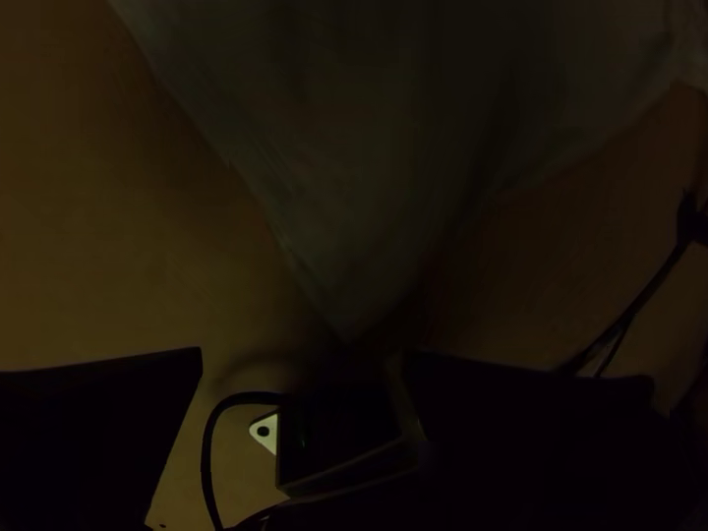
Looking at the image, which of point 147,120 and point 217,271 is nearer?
point 147,120

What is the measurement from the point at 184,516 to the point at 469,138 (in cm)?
35.3

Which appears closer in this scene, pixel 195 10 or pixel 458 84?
pixel 195 10

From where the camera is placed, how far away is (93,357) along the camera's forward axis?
14.7cm

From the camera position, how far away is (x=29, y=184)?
108 millimetres

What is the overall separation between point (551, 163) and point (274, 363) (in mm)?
182

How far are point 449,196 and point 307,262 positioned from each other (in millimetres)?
73

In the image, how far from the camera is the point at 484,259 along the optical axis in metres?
0.167

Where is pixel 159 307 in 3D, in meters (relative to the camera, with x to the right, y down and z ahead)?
(-0.093, 0.021, 0.145)

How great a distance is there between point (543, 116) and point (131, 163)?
201 millimetres

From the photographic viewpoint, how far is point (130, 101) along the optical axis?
0.111 m

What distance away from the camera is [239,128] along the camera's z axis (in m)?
0.126

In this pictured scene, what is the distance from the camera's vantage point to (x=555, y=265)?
0.586ft

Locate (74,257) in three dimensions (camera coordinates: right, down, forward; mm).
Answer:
(-138, -5, 127)

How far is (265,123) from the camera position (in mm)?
127

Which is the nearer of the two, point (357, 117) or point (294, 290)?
point (357, 117)

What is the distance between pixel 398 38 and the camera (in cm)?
12.3

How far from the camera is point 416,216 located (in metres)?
0.153

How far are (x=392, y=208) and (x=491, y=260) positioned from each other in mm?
62

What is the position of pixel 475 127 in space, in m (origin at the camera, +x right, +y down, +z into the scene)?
(0.058, -0.064, 0.143)

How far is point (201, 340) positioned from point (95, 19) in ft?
0.567
